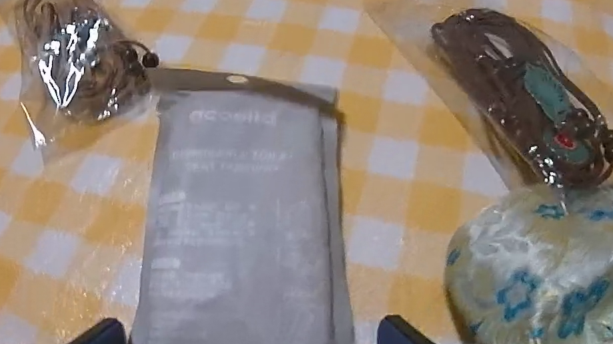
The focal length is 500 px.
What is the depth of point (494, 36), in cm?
21.0
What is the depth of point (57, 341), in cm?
16.7
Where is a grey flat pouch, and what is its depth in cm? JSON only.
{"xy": [244, 247], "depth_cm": 16.2}
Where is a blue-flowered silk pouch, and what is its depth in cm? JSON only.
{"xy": [578, 280], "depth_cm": 11.6}
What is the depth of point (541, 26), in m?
0.217
